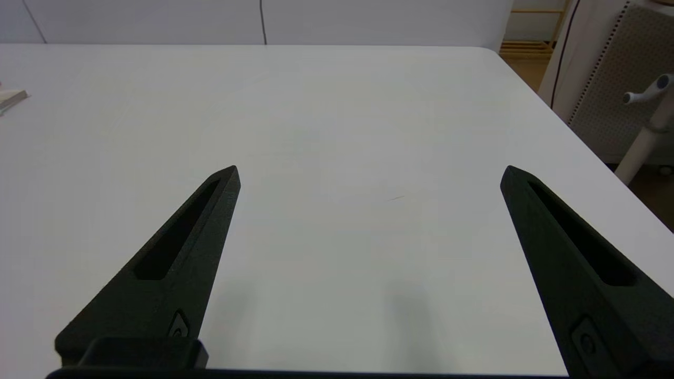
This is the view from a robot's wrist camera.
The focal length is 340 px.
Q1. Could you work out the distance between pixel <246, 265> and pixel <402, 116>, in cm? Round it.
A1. The estimated distance from pixel <402, 116> to pixel <246, 265> is 27 centimeters.

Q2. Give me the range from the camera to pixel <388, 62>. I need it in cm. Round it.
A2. Relative to the camera, pixel <388, 62> sits at a depth of 55 centimeters.

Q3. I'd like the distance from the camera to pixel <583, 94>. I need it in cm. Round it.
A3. The distance from the camera to pixel <583, 94> comes out to 114 centimeters.

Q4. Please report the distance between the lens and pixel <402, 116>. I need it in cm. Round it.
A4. The depth of pixel <402, 116> is 41 centimeters.

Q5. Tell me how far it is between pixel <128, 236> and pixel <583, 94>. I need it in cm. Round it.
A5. Measured point to point, pixel <128, 236> and pixel <583, 94> are 138 centimeters apart.

